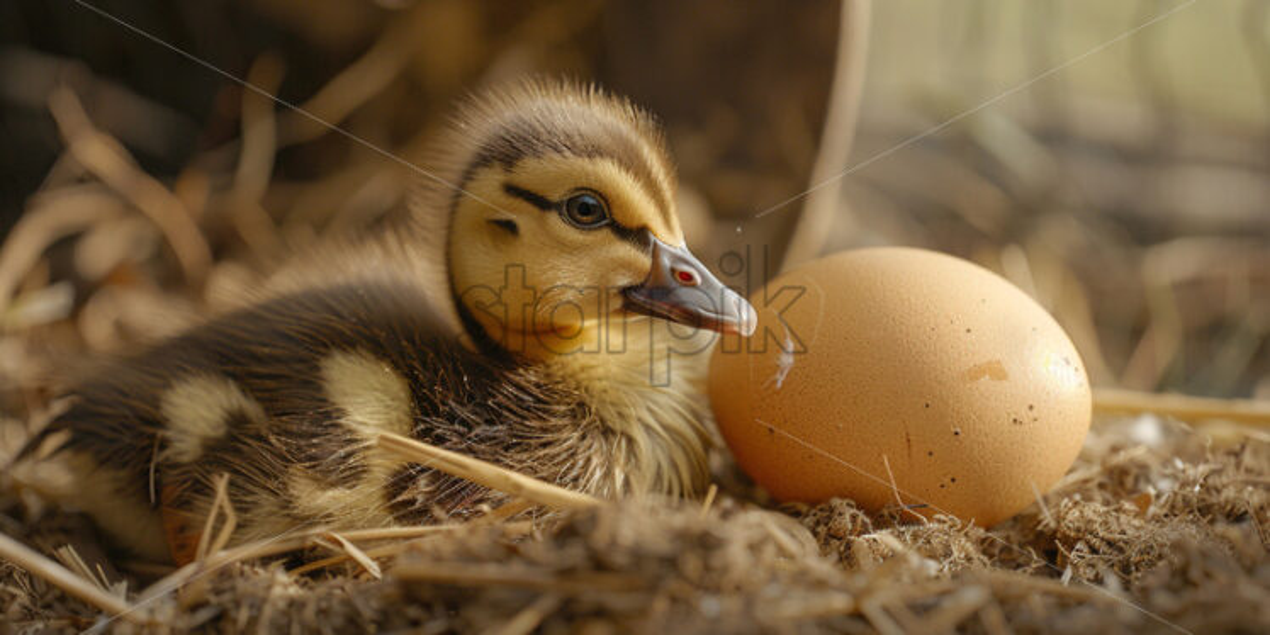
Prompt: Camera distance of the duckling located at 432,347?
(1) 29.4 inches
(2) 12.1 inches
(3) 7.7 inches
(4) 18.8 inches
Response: (3) 7.7 inches

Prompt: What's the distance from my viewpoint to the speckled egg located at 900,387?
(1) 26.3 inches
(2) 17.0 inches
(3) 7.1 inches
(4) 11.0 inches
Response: (3) 7.1 inches

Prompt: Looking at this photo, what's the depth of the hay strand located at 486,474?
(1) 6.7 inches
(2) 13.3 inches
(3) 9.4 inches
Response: (1) 6.7 inches

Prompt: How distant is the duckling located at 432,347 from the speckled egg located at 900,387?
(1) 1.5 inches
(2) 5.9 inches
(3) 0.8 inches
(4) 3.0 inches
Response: (4) 3.0 inches

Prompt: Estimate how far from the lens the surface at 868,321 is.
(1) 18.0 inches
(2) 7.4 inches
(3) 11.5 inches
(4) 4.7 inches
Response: (2) 7.4 inches

